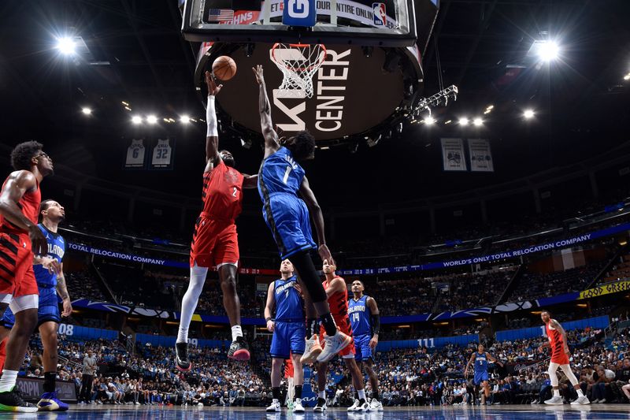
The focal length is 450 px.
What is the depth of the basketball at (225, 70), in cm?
554.7
